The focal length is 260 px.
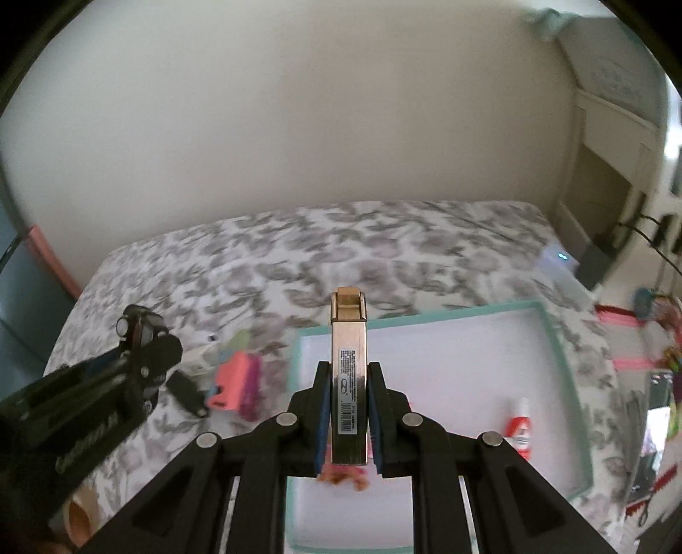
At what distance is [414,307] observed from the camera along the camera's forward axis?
0.31m

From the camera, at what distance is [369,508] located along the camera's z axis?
17.9 centimetres

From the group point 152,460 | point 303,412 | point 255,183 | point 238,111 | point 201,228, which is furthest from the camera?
point 201,228

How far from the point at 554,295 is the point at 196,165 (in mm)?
714

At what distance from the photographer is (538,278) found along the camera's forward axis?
0.989ft

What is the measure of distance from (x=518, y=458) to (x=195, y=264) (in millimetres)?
540

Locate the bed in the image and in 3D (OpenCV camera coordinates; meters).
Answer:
(239,264), at (-0.180, -0.060, 0.415)

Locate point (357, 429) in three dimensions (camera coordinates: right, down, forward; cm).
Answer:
(0.5, 5.3, 9.9)

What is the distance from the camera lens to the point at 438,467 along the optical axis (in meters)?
0.06

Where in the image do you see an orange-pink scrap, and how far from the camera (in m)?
(343, 476), 0.196 m

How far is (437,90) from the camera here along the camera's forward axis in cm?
32.0

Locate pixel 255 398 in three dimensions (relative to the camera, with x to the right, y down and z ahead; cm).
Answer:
(-9.9, 10.6, 26.0)

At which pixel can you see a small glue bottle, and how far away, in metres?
[521, 428], 0.179 metres

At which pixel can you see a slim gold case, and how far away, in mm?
(348, 375), 105 mm

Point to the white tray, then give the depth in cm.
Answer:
(563, 354), 20.4 cm

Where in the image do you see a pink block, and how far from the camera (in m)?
(232, 379), 0.242 m

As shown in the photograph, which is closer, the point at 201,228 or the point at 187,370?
the point at 187,370

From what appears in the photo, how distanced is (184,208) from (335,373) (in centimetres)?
65.4

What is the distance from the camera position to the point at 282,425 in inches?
2.95

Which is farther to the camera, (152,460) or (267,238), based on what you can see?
(267,238)

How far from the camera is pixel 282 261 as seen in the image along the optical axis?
39.6 cm

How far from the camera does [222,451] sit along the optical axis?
0.06 meters

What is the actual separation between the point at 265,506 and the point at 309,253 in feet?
1.24
